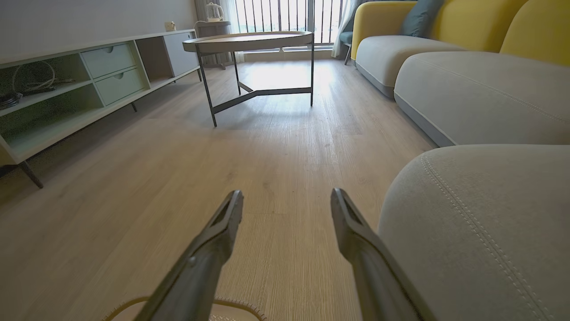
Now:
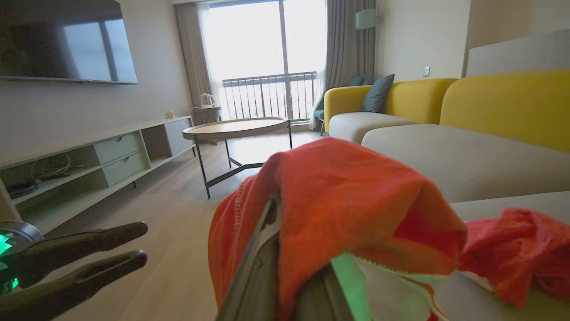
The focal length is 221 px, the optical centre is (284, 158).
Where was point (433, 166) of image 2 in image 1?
[507, 100]
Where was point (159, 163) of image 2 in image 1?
[160, 84]
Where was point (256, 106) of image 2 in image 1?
[272, 23]
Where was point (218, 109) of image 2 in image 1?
[227, 24]
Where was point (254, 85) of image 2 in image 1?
out of view
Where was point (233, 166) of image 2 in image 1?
[243, 92]
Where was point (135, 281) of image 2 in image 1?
[133, 209]
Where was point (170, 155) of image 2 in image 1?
[172, 76]
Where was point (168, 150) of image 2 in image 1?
[170, 70]
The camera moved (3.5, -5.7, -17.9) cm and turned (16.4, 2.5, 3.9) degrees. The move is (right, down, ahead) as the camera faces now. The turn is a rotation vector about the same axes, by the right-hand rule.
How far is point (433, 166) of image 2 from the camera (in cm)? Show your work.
In image 1: (507, 100)
Lens distortion: too large to triangulate
Depth by eye ≈ 84.6 cm
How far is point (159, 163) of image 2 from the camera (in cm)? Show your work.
In image 1: (160, 84)
Lens distortion: small
With the camera's turn undone = (160, 84) rotated by (-16.4, -2.5, -3.9) degrees = (151, 157)
Parallax in x = 151 - 159 = -8 px, too small to triangulate
Depth by eye ≈ 191.2 cm
